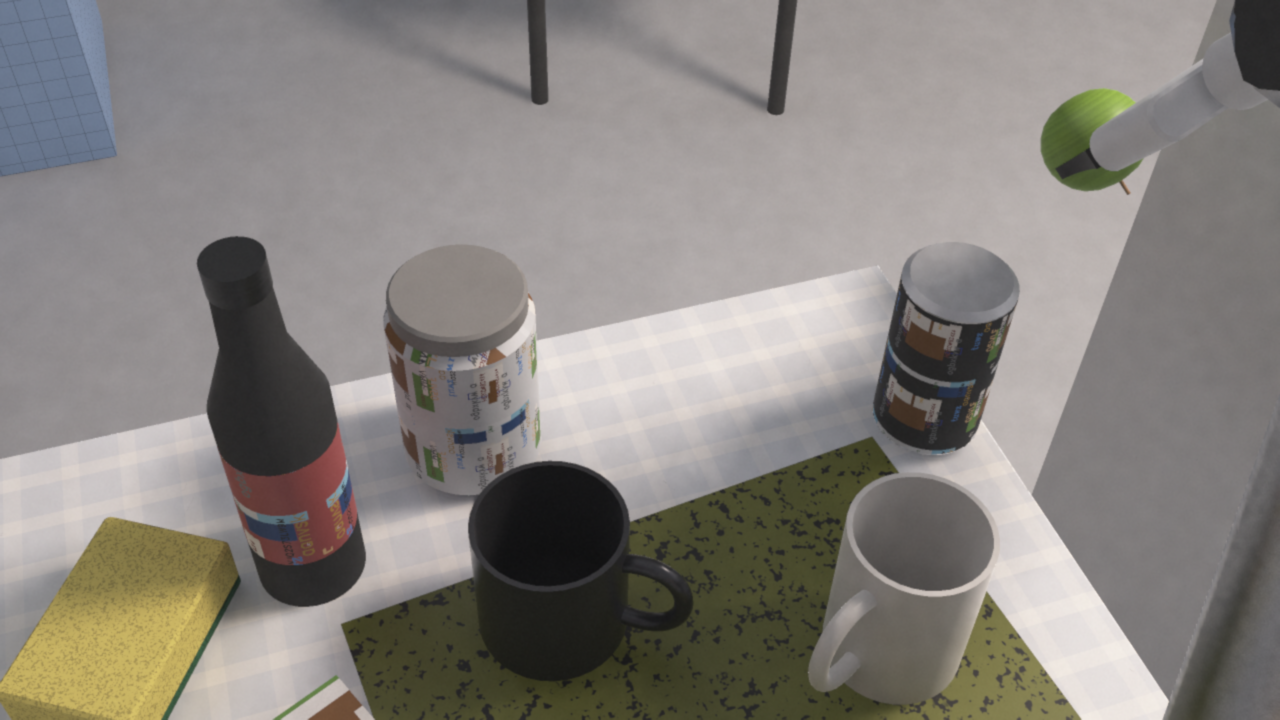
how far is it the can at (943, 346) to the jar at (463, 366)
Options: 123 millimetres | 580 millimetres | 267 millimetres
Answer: 267 millimetres
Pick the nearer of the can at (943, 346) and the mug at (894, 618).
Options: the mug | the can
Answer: the mug
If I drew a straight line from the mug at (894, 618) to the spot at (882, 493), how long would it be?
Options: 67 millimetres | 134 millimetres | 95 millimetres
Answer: 67 millimetres
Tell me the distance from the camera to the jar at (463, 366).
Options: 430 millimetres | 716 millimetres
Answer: 716 millimetres
